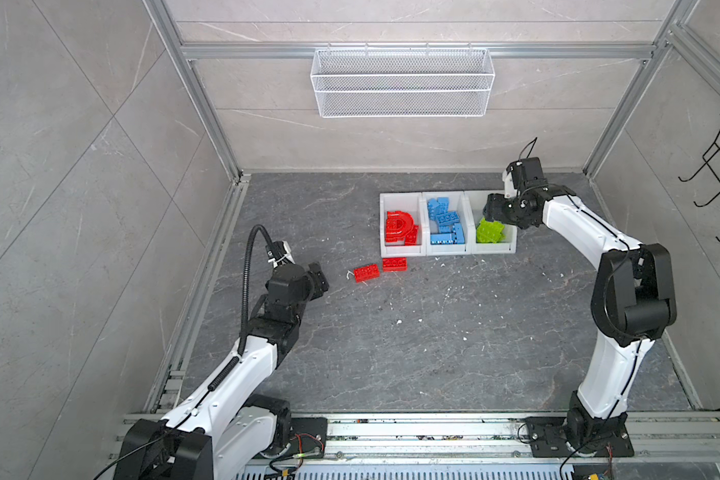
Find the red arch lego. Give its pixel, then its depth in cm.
(400, 226), 103.5 cm
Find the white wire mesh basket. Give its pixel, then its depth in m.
(374, 78), 0.925 m
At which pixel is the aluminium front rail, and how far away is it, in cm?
(362, 451), 74.3 cm
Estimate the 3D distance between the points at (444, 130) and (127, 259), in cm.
87.9
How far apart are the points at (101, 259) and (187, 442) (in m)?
0.464
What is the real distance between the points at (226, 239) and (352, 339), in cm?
49.1
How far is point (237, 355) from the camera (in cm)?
53.6
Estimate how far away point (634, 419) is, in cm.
78.7
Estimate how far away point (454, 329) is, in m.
0.897
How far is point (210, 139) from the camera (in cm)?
112.2
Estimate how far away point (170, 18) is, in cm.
87.2
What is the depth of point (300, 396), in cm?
80.7
